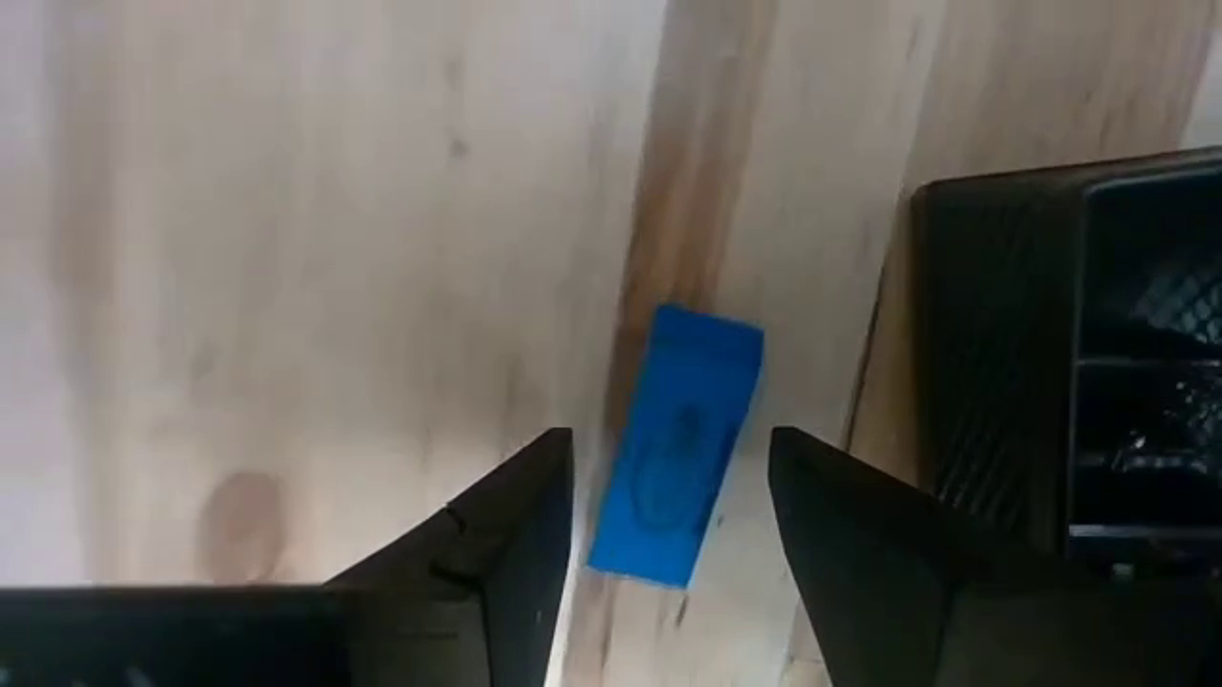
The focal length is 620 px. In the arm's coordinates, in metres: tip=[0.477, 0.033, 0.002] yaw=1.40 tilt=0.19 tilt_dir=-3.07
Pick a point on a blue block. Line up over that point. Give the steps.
Blue block: pixel (673, 445)
Where the gripper would land: (680, 451)
Offset right in the image ≈ -0.001 m
Offset up in the image ≈ 0.003 m
Image right, in the arm's axes = (cos(yaw), sin(yaw)) = (cos(1.40), sin(1.40)) = (0.170, 0.985)
Image up, in the arm's axes = (-sin(yaw), cos(yaw)) = (-0.985, 0.170)
Move = offset right × image right + offset up × image up = -0.001 × (0.170, 0.985) + 0.003 × (-0.985, 0.170) = (-0.003, 0.000) m
New position = tip + move = (0.477, 0.033) + (-0.003, 0.000) = (0.474, 0.033) m
Length of the move = √((-0.003)² + 0.000²) = 0.003 m
Lined up already (within 0.02 m)? 0.003 < 0.02, so yes
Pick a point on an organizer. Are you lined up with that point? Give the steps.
Organizer: pixel (1070, 363)
Where the gripper would land: (680, 451)
Offset right in the image ≈ 0.044 m
Offset up in the image ≈ 0.024 m
Image right, in the arm's axes = (cos(yaw), sin(yaw)) = (cos(1.40), sin(1.40)) = (0.170, 0.985)
Image up, in the arm's axes = (-sin(yaw), cos(yaw)) = (-0.985, 0.170)
Move = offset right × image right + offset up × image up = 0.044 × (0.170, 0.985) + 0.024 × (-0.985, 0.170) = (-0.016, 0.047) m
New position = tip + move = (0.477, 0.033) + (-0.016, 0.047) = (0.461, 0.080) m
Length of the move = √((-0.016)² + 0.047²) = 0.050 m
Lined up (within 0.02 m)? 0.050 ≥ 0.02, so no
